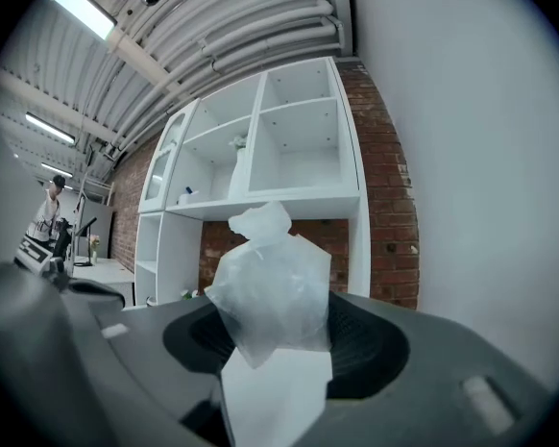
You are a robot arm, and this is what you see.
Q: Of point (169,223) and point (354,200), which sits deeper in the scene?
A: Point (169,223).
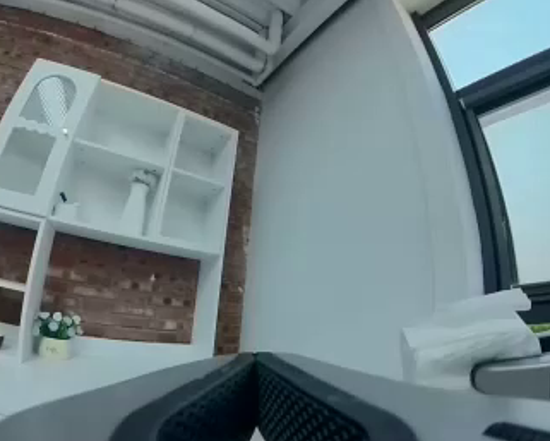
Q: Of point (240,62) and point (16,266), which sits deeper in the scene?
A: Point (240,62).
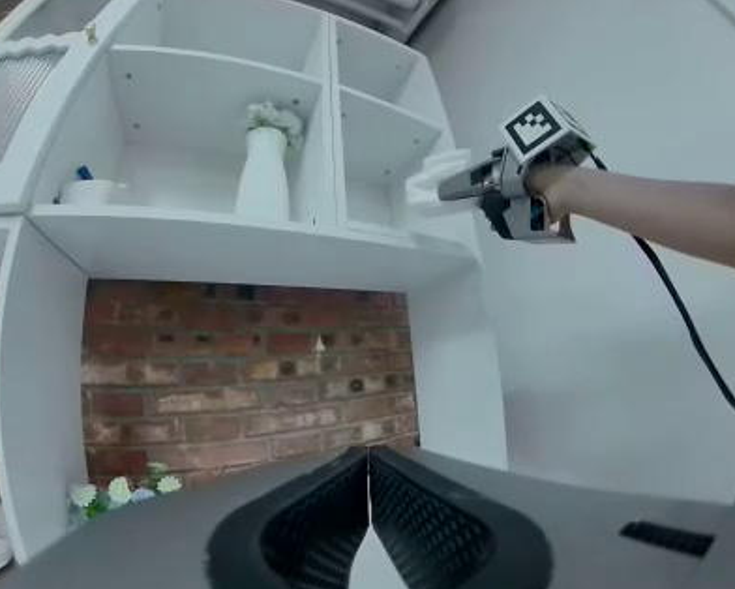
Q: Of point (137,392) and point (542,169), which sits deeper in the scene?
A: Point (137,392).
